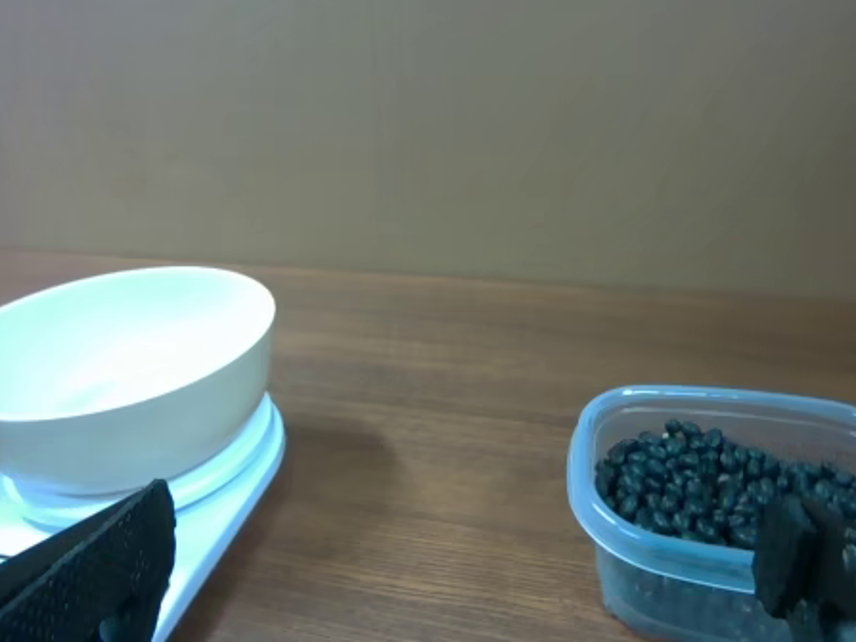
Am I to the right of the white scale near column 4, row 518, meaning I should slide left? yes
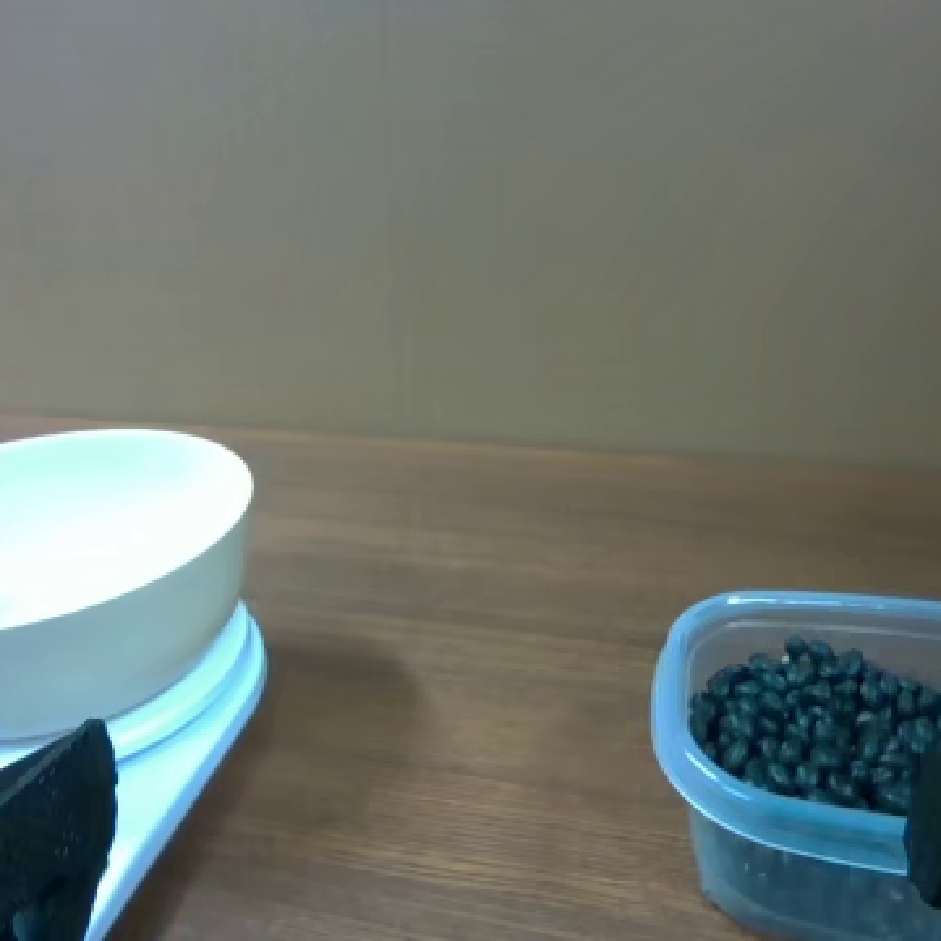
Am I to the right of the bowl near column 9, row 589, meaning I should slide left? yes
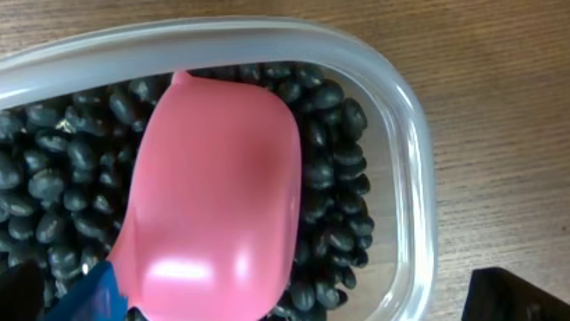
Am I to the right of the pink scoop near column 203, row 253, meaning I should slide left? yes
